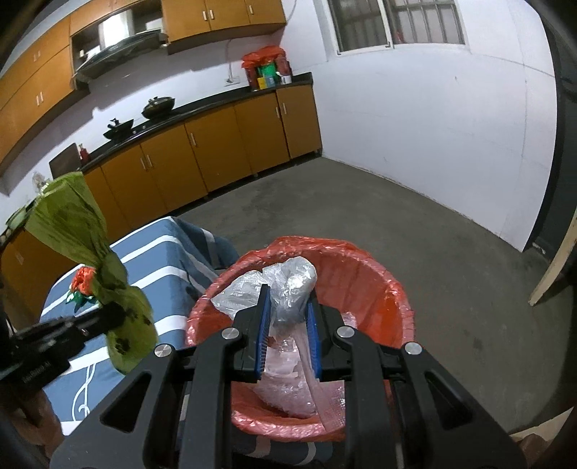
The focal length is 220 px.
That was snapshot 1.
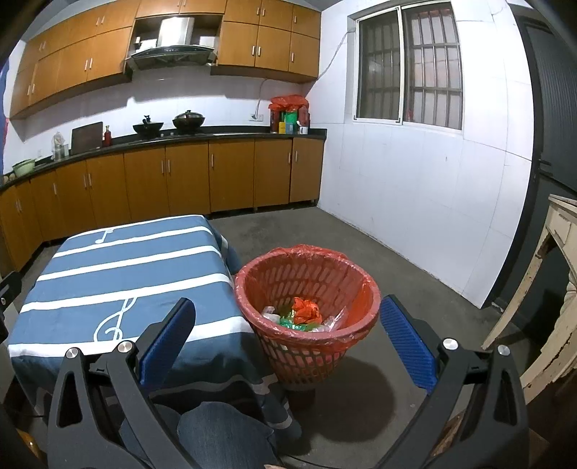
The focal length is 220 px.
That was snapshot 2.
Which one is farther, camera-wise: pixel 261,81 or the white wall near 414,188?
pixel 261,81
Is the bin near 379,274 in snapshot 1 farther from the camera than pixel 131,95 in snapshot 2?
no
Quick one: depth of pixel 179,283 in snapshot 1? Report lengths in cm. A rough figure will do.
35 cm
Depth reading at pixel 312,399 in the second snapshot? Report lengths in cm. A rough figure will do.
60 cm
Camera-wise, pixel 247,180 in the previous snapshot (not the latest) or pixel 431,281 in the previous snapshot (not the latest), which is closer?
pixel 431,281 in the previous snapshot (not the latest)
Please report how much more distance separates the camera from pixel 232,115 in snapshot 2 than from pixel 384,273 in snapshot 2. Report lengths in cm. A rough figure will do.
80 cm
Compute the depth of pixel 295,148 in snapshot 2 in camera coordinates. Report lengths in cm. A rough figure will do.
202 cm
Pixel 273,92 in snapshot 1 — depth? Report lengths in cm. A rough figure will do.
157 cm
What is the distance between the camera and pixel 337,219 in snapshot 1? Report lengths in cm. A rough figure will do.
123 cm
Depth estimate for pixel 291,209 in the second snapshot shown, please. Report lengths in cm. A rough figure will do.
229 cm
